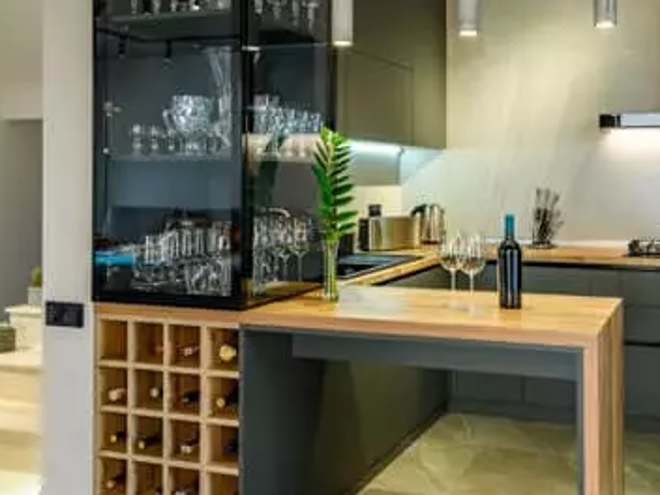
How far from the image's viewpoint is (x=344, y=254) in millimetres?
4140

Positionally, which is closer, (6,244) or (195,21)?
(195,21)

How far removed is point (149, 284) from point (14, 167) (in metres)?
2.82

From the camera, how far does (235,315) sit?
8.38ft

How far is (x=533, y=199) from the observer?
4.62 metres

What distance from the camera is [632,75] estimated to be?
428cm

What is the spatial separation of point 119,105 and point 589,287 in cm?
253

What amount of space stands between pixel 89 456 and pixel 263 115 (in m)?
1.34

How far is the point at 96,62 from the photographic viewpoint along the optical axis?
272 centimetres

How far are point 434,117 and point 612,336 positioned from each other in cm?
268

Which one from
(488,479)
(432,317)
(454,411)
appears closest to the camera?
(432,317)

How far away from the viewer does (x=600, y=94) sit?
14.4 ft

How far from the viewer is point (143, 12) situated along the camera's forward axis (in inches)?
108

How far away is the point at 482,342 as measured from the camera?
7.02 ft

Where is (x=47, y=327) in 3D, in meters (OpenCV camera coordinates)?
(-0.96, 0.27, 2.87)

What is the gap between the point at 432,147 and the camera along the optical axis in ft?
15.2

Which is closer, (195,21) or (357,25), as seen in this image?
(195,21)

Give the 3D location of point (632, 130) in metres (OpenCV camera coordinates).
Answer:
(1.89, -0.73, 4.28)

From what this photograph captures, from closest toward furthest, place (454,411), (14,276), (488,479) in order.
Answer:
(488,479) → (454,411) → (14,276)

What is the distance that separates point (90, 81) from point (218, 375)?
1117mm

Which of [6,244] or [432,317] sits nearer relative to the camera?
[432,317]

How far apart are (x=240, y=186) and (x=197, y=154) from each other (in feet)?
0.80

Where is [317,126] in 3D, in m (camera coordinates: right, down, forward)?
(-0.04, -0.52, 3.19)
